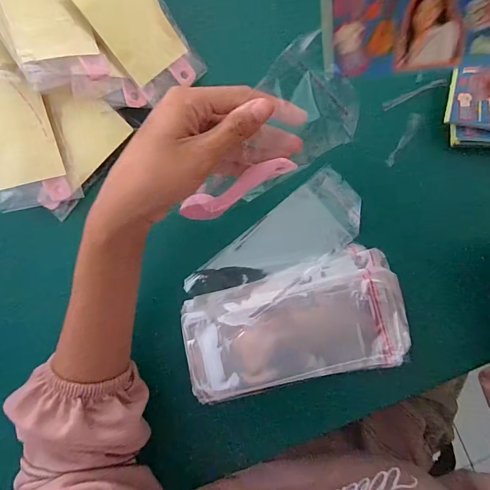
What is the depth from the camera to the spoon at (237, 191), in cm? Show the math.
Opposite edges: (183, 216), (294, 163)
Physical size across the line of sight: about 9.5 cm
Size in pixels = sqrt((294 - 183)^2 + (216 - 163)^2) = 123 px
Focal length: about 360 px
Distance from the camera = focal length * physical size / size in pixels = 360 * 9.5 / 123 = 27.8 cm
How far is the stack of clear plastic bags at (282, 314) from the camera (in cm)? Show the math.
Opposite edges: (183, 343), (403, 300)
Physical size across the line of sight: about 20.3 cm
Size in pixels = sqrt((403 - 183)^2 + (343 - 300)^2) = 224 px
Distance from the camera = focal length * physical size / size in pixels = 360 * 20.3 / 224 = 32.6 cm
